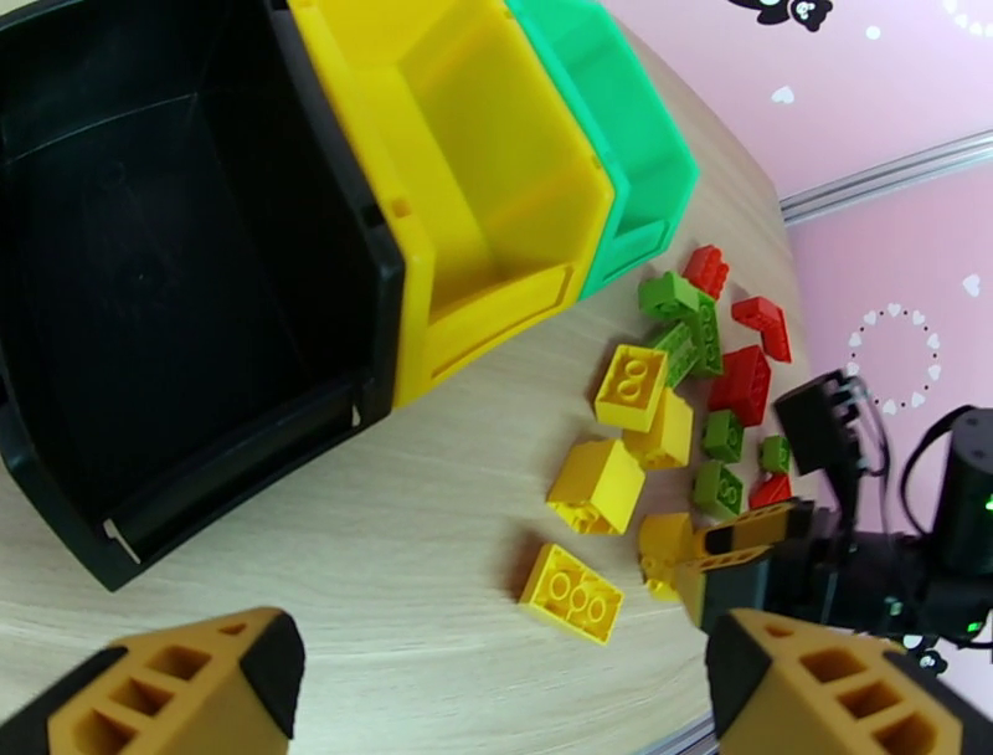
1. If the wrist camera were remounted upside down, on which side of the yellow brick near 595,493 would the gripper show up in its photos, left or right?
Right.
2. If you rotated this photo by 180 degrees, would the red lego near 708,271 be the higher of the two, compared with the yellow brick near 595,493?
No.
